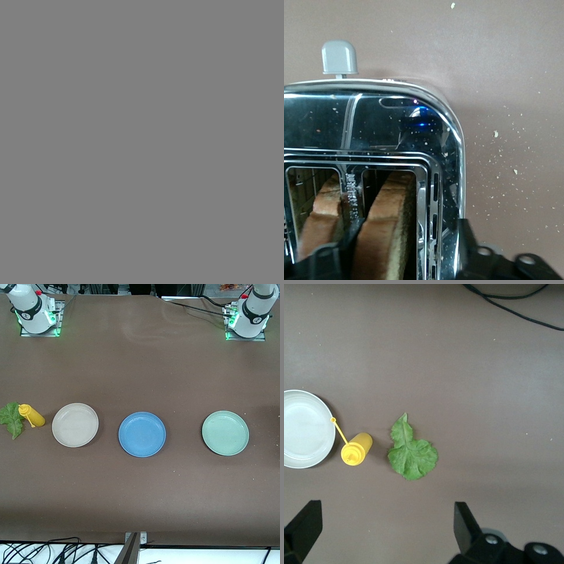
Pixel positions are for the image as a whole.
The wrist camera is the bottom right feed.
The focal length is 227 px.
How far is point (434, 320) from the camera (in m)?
0.543
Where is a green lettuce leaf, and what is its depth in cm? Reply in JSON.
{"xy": [413, 454], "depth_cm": 56.4}
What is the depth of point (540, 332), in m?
0.539
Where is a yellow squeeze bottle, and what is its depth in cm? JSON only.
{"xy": [356, 449], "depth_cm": 42.8}
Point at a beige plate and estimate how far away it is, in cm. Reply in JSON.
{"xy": [296, 395], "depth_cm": 55.6}
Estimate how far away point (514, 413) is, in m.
0.559
